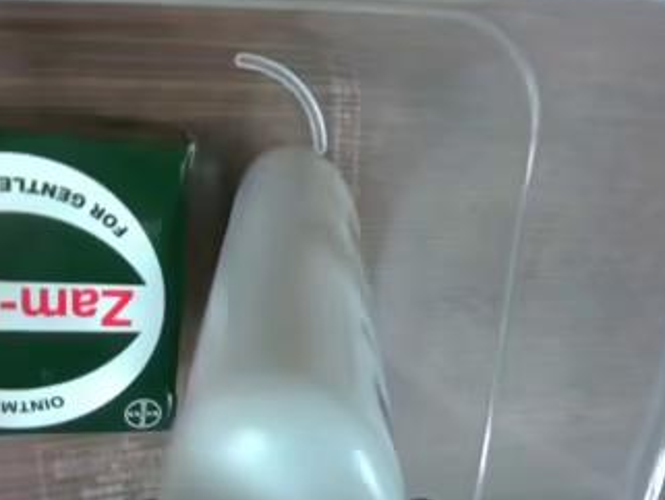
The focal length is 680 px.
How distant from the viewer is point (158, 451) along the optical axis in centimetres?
17.9

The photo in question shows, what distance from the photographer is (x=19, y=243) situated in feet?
0.392

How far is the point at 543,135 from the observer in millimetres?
193

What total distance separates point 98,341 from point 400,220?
0.292 feet

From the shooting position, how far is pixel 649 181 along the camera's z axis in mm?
213

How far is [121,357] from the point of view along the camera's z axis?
0.434 ft

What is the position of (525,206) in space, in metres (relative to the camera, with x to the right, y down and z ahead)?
(0.055, -0.012, 0.199)

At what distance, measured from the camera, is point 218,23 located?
152 mm

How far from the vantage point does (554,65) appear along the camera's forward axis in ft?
0.615

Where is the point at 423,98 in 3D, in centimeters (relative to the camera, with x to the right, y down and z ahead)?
(2.3, -3.8, 17.6)

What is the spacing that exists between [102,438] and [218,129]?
86 mm

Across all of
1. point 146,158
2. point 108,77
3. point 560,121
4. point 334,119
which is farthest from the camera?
point 560,121

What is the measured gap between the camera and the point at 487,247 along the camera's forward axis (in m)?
0.199

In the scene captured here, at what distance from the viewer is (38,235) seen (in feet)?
0.394

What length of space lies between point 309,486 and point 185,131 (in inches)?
4.05

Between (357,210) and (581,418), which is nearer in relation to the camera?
(357,210)

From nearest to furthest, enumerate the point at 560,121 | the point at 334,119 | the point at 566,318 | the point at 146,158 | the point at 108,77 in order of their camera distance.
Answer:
the point at 146,158
the point at 108,77
the point at 334,119
the point at 560,121
the point at 566,318

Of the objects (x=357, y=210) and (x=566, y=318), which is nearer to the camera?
(x=357, y=210)

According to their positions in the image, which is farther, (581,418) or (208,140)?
(581,418)

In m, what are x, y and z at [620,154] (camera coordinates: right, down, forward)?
(0.085, -0.028, 0.206)

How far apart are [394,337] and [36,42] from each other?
0.395 ft

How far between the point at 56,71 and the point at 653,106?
16.5 centimetres
